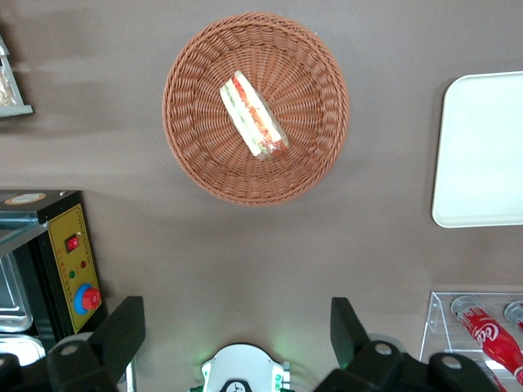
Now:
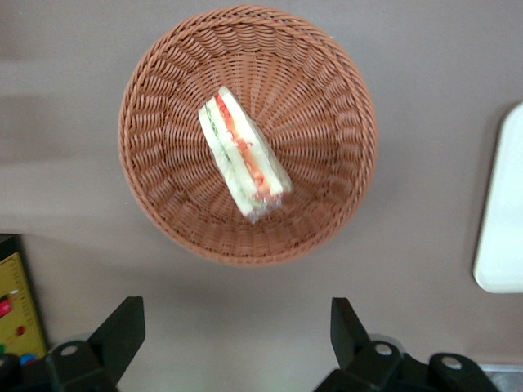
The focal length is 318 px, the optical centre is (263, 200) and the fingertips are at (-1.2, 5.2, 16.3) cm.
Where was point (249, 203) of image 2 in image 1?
[258, 147]
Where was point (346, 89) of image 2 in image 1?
[326, 70]
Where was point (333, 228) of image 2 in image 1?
[319, 174]
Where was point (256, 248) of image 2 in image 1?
[263, 192]
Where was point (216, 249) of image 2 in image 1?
[233, 193]
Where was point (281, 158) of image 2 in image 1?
[281, 123]
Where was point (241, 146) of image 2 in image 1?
[252, 110]
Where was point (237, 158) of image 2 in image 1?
[249, 119]
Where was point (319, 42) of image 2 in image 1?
[305, 37]
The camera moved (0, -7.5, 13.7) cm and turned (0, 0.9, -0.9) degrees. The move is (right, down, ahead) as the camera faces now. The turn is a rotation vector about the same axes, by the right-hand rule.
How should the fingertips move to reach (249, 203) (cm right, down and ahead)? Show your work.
Same point in image 1: (258, 147)
Lens distortion: small
With the camera's turn undone = (258, 147) rotated by (0, -0.9, 0.9) degrees = (254, 147)
Parallax in y = 147 − 203 = -56 px
Pixels from centre = 147 − 200 = -53 px
Depth = (focal length × move down − pixels from centre × move ahead) ÷ parallax = (318 × (-7.5) − (-53) × 13.7) ÷ (-56) = (-2385 − (-726.1)) ÷ (-56) = -1658.9 ÷ (-56) = 29.6 cm
Right of the camera = (x − centre x) × depth ÷ focal length = (249 − 263) × 29.6 ÷ 318 = -1.3 cm
Down from the camera = (y − centre y) × depth ÷ focal length = (203 − 200) × 29.6 ÷ 318 = 0.3 cm
Offset = (right, down, depth) − fingertips = (-1.3, 0.3, 29.6) − (-1.2, 5.2, 16.3) = (-0.1, -4.9, 13.3) cm
Between the fingers? no
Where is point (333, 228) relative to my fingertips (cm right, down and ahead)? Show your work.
Same point in image 1: (319, 174)
Lens distortion: small
With the camera's turn undone = (319, 174) rotated by (0, -0.9, 0.9) degrees = (314, 175)
Parallax in y = 175 − 228 = -53 px
Pixels from centre = 175 − 200 = -25 px
Depth = (focal length × move down − pixels from centre × move ahead) ÷ parallax = (318 × (-7.5) − (-25) × 13.7) ÷ (-53) = (-2385 − (-342.5)) ÷ (-53) = -2042.5 ÷ (-53) = 38.5 cm
Right of the camera = (x − centre x) × depth ÷ focal length = (333 − 263) × 38.5 ÷ 318 = 8.5 cm
Down from the camera = (y − centre y) × depth ÷ focal length = (228 − 200) × 38.5 ÷ 318 = 3.4 cm
Offset = (right, down, depth) − fingertips = (8.5, 3.4, 38.5) − (-1.2, 5.2, 16.3) = (9.7, -1.8, 22.2) cm
Between the fingers? no
